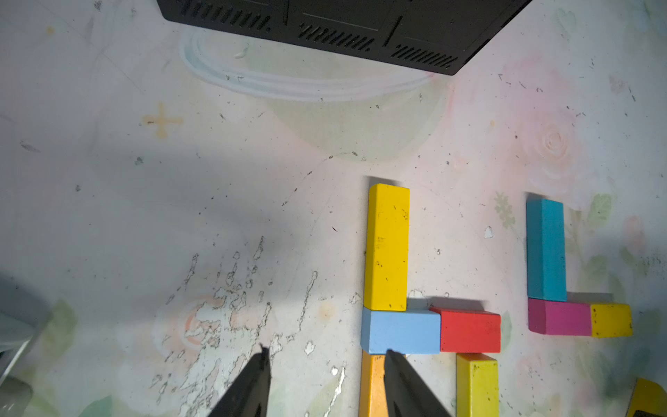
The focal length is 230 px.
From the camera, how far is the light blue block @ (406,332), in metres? 0.175
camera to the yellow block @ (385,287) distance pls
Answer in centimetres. 17.5
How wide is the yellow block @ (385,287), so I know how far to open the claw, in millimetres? 33
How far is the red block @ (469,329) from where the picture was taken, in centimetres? 19.0
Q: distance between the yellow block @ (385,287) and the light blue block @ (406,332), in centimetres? 3.5
